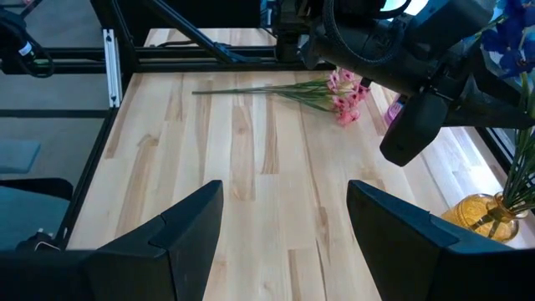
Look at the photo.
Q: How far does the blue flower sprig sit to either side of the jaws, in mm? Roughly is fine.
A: About 200 millimetres right, I think.
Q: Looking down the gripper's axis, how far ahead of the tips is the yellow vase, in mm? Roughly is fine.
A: The yellow vase is 190 millimetres ahead.
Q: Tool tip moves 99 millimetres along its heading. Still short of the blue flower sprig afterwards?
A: yes
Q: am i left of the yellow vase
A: yes
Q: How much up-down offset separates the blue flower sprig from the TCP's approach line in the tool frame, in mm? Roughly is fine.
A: The blue flower sprig is 60 millimetres up.
